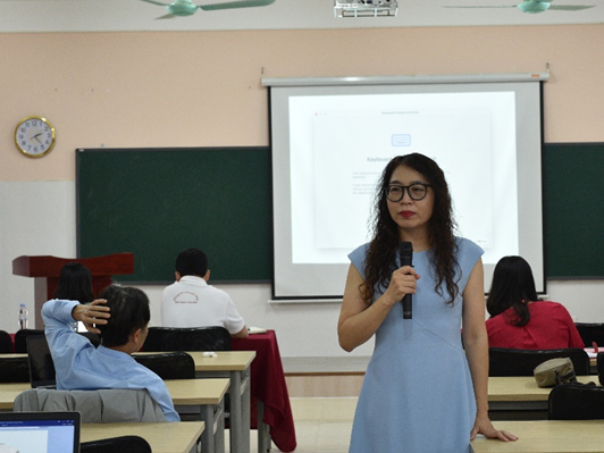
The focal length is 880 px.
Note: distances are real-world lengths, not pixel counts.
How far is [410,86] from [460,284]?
18.3 feet

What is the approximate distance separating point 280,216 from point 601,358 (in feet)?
16.1

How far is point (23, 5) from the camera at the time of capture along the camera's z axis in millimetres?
7920

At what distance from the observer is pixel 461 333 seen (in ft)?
7.93

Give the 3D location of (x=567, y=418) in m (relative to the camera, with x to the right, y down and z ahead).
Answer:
(0.84, 0.61, 2.75)

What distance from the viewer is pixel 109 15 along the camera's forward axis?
25.8 ft

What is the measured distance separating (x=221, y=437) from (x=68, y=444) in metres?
1.76

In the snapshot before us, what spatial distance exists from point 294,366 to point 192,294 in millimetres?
2776

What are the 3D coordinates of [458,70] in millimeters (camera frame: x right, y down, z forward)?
(1371, -1366, 7721)

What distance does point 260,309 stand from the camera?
7.86 meters

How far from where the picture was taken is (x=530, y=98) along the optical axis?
765 cm

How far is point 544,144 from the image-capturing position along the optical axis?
7670mm

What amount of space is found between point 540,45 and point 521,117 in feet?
2.13

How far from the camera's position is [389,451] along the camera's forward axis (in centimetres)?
229

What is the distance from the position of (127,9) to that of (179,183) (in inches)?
62.2

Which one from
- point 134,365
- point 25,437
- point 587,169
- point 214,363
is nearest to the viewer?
point 25,437

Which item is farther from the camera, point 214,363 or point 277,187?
point 277,187

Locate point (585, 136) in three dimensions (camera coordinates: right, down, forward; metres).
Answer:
(2.49, -0.79, 7.67)

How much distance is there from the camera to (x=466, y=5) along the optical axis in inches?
303

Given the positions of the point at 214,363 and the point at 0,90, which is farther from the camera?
the point at 0,90

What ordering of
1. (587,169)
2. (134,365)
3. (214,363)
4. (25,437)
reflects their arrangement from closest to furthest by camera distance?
(25,437) → (134,365) → (214,363) → (587,169)

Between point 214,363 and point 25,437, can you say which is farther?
point 214,363

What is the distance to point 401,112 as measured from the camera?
774 centimetres
